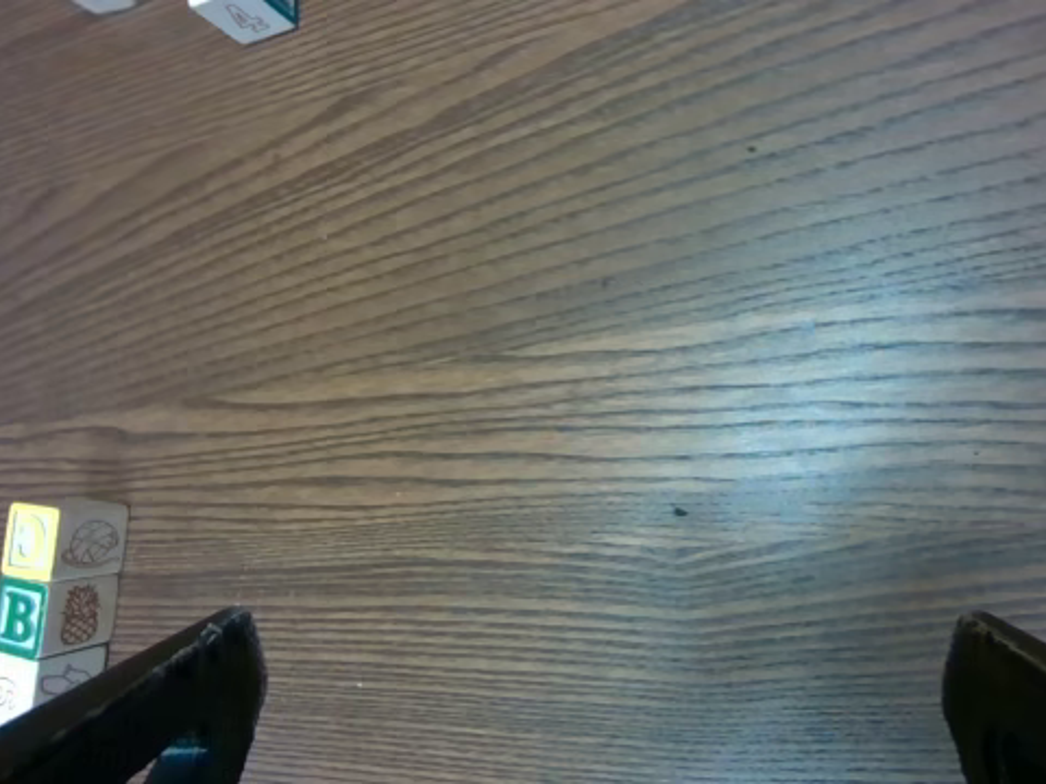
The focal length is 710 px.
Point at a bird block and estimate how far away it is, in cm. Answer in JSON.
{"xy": [55, 617], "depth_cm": 28.1}
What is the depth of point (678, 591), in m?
0.23
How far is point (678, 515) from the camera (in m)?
0.23
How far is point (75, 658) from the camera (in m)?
0.29
